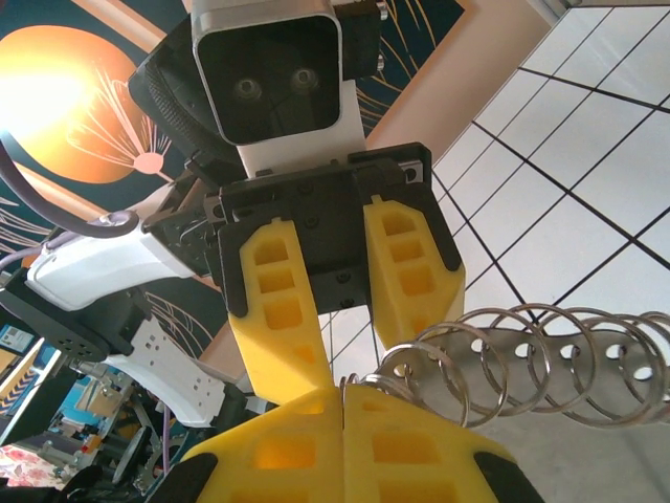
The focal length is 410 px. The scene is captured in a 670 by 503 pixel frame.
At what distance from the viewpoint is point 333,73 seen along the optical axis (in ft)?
0.44

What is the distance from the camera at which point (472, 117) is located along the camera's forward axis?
2.376 ft

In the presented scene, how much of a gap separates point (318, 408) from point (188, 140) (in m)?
0.20

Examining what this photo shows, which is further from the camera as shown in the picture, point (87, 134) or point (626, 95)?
point (87, 134)

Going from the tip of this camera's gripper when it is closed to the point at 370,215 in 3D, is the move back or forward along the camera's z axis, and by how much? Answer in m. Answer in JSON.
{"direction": "forward", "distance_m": 0.052}

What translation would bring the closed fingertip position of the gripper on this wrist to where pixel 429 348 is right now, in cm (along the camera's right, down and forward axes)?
(2.3, -1.0, 1.8)

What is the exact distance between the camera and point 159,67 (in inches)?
7.60

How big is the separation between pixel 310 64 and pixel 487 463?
4.65 inches

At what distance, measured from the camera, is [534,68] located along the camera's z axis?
0.59m

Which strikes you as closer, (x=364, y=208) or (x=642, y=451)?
(x=364, y=208)

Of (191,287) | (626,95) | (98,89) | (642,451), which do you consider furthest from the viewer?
(191,287)

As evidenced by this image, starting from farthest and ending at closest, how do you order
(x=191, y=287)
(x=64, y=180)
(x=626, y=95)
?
(x=191, y=287)
(x=64, y=180)
(x=626, y=95)

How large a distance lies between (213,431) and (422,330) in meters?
0.58

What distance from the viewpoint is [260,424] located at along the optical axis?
0.07 m

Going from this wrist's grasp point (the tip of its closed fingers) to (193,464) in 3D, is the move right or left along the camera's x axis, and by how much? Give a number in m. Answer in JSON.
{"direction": "left", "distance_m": 0.023}

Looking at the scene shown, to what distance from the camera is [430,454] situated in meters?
0.07

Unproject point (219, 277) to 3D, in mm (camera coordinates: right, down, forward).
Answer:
(-48, 9, 171)

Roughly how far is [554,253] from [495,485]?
1.263ft

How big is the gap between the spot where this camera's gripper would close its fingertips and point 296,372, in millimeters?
24

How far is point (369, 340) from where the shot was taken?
1.950ft

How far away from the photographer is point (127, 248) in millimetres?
313

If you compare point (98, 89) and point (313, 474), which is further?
point (98, 89)

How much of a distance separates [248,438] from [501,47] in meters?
0.77

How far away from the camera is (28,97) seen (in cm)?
68.8

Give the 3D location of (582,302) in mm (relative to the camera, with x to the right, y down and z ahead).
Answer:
(204, 38, 338)

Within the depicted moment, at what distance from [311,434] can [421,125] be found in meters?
0.73

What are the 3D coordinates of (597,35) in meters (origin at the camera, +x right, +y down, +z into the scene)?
(0.325, -0.273, 0.508)
